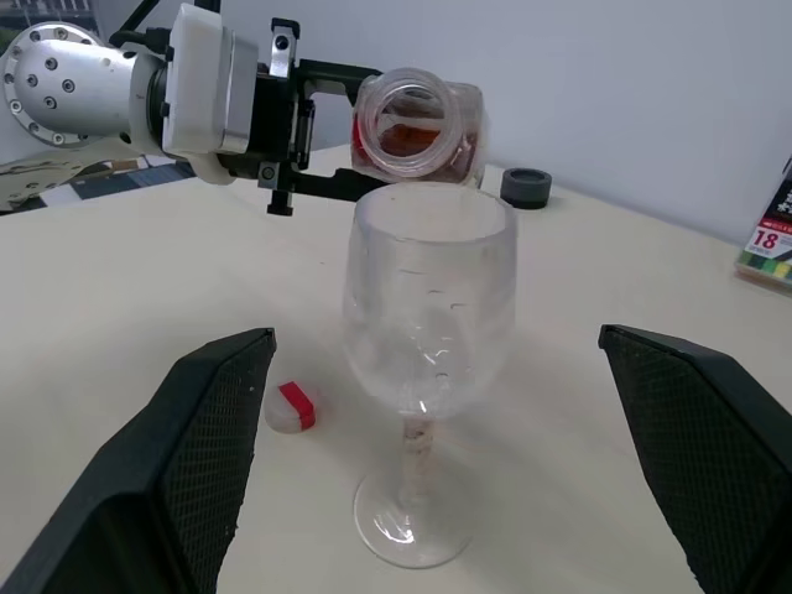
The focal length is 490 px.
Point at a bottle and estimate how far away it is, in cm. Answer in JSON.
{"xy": [416, 123], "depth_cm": 21.8}
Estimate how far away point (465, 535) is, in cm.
25.3
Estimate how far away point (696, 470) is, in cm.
7.2
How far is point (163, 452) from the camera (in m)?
0.060
